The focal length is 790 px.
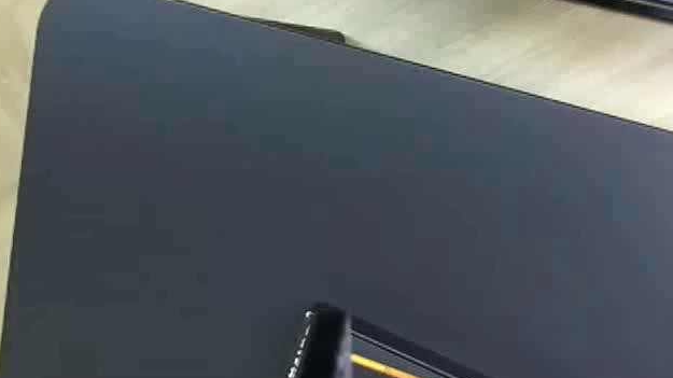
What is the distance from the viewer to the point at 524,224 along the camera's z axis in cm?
61.6

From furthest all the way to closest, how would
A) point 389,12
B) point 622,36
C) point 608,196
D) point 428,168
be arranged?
1. point 389,12
2. point 622,36
3. point 428,168
4. point 608,196

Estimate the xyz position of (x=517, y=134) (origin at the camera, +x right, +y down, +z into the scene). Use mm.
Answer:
(141, -43, 608)

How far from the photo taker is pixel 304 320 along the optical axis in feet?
2.232

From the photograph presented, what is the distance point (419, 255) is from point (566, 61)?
0.829 metres

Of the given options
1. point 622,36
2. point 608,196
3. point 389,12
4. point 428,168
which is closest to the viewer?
point 608,196

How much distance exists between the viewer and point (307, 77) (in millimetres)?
651

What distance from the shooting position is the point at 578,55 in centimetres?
134.5

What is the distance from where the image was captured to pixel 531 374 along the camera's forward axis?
0.631 meters

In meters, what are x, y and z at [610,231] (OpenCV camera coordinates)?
(0.213, 0.032, 0.597)

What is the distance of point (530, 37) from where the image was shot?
1.363 meters

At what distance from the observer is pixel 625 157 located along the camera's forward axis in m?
0.587

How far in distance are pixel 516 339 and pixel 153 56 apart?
0.381m

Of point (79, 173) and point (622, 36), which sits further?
point (622, 36)

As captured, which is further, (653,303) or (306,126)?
(306,126)

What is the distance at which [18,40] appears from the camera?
1.694 metres

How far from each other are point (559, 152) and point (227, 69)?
0.277m

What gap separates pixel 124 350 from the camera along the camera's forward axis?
2.418 ft

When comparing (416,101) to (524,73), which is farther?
(524,73)

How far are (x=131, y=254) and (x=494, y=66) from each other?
859 mm

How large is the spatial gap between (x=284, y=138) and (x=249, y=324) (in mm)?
168

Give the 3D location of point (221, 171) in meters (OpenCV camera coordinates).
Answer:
(-0.096, -0.014, 0.683)

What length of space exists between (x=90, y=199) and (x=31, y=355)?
169 mm
